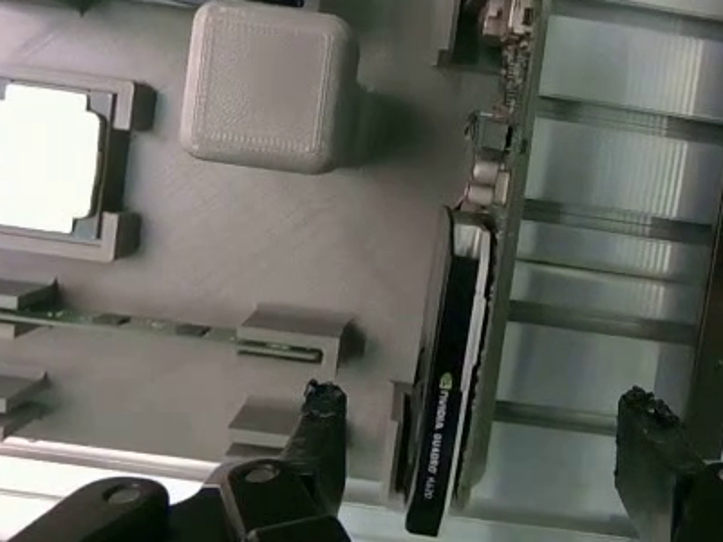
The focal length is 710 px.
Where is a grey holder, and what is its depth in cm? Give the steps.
Pixel: (268, 94)
Endpoints: (187, 76), (356, 98)
Span in the image = √((356 - 187)² + (98 - 76)²) = 170 px
Actual span ≈ 3.0 cm
Distance from the camera = focal length · actual span / span in the image = 710 · 3.0 / 170 = 12.5 cm
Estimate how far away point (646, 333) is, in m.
0.279
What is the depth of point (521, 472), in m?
0.280
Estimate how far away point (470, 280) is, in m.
0.192
